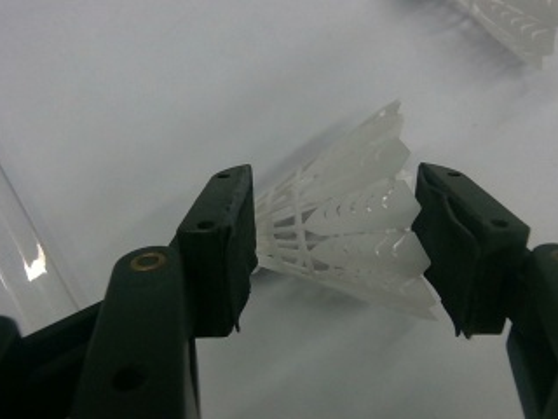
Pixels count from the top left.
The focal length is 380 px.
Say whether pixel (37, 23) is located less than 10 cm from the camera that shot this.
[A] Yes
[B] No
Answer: B
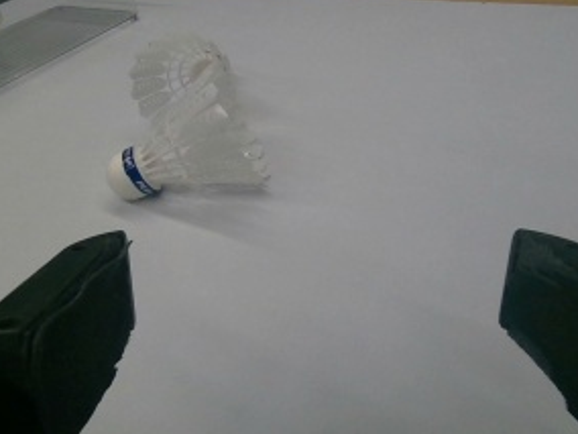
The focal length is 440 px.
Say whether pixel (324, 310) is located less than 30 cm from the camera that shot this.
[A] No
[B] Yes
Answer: B
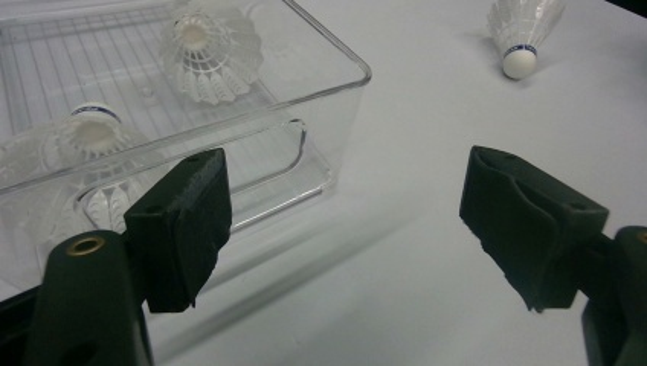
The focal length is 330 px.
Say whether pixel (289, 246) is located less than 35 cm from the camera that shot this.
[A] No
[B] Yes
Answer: B
